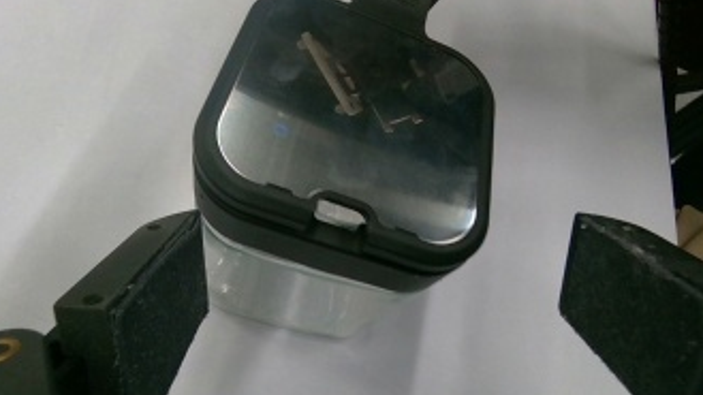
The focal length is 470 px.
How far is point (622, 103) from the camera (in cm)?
29.4
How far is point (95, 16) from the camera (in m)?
0.213
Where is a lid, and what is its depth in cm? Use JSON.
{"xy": [345, 122], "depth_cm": 11.7}
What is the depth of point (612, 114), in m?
0.288
